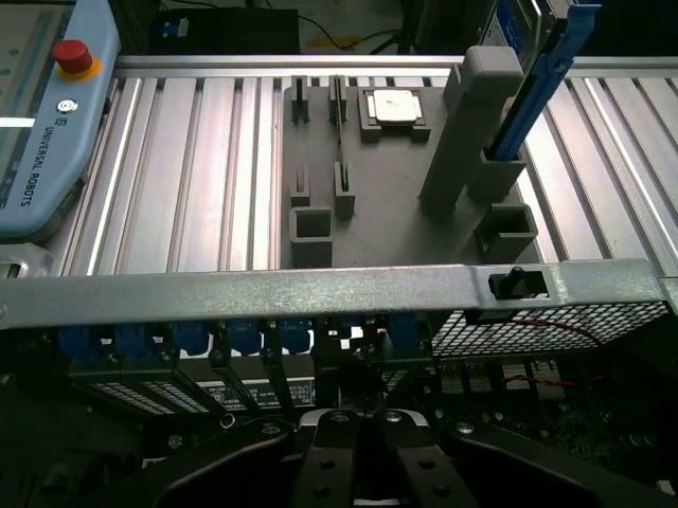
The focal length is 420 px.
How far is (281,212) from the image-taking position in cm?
35.3

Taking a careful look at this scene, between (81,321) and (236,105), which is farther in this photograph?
(236,105)

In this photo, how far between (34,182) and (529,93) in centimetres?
37.3

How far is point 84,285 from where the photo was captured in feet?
0.433

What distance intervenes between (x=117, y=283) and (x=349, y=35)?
5.478 ft

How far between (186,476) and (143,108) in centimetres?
41.2

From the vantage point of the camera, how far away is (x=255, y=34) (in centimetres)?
120.8

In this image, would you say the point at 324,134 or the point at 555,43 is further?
the point at 324,134

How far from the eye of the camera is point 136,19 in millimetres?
1097

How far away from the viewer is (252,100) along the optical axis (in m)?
0.420

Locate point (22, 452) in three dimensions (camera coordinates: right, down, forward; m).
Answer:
(-0.111, 0.068, 0.145)

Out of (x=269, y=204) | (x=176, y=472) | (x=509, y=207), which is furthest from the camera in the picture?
(x=269, y=204)

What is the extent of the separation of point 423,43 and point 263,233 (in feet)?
3.562

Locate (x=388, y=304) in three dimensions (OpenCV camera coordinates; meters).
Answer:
(0.016, 0.014, 0.133)

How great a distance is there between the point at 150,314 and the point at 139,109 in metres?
0.352

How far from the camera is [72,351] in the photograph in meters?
0.153

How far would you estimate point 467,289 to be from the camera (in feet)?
0.451

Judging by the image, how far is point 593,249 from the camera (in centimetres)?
35.0

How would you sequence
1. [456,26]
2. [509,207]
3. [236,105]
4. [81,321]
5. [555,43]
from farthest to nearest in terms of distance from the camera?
[456,26]
[236,105]
[509,207]
[555,43]
[81,321]

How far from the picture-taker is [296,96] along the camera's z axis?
1.251 feet

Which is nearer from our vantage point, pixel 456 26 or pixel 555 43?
pixel 555 43

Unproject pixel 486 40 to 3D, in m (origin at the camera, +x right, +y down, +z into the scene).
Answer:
(0.121, -0.178, 0.336)

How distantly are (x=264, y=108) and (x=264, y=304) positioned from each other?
0.332 metres
